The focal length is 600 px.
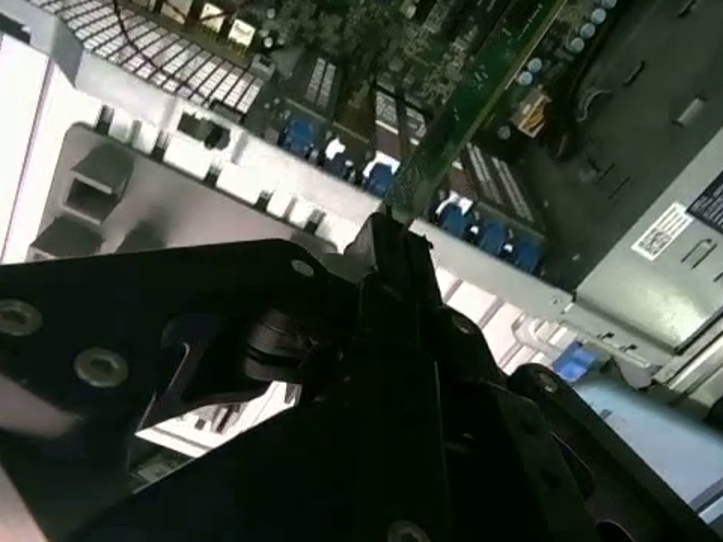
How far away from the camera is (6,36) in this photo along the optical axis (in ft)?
0.75

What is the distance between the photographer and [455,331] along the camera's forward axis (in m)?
0.13

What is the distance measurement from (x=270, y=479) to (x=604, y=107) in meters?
0.31

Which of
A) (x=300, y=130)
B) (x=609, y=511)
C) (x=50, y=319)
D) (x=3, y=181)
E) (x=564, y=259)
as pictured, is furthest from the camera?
(x=3, y=181)

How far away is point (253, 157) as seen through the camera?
0.24 meters

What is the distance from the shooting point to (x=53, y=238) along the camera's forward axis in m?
0.42

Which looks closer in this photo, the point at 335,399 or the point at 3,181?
the point at 335,399

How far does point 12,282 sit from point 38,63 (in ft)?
1.22

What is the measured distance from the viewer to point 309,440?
80 millimetres

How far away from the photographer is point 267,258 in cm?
11.4

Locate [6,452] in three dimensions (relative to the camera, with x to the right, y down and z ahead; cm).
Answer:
(-4.1, 2.1, 6.8)

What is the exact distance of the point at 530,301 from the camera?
0.27 meters

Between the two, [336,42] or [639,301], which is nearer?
[639,301]

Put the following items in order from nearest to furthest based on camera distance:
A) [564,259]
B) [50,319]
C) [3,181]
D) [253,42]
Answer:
[50,319] → [564,259] → [253,42] → [3,181]

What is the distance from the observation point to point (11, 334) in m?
0.07

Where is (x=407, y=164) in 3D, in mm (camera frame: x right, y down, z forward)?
(13, -31, 175)

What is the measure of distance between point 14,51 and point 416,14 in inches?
10.12

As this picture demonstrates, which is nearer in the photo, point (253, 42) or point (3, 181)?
point (253, 42)

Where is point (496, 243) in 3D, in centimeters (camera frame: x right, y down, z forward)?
(6.4, -1.3, 28.7)

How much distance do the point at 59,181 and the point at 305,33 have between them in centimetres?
20.9

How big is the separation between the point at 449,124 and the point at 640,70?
191mm

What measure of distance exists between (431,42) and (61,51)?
0.686ft

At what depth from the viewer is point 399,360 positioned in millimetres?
96
